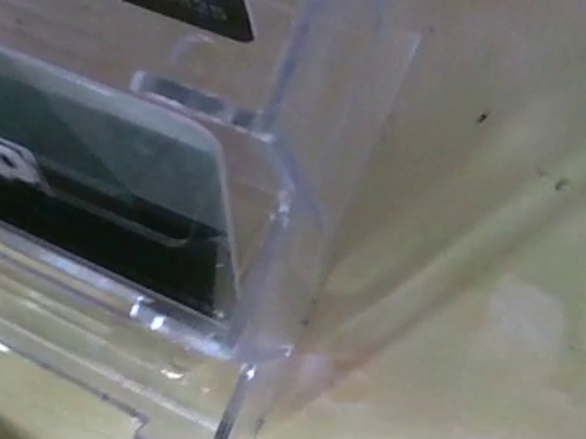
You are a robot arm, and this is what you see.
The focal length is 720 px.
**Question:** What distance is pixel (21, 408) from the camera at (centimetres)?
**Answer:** Approximately 14.4 centimetres

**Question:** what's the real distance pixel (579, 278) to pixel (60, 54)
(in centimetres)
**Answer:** Approximately 10.5 centimetres

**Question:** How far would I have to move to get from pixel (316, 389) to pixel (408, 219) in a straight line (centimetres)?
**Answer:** Approximately 3.5 centimetres

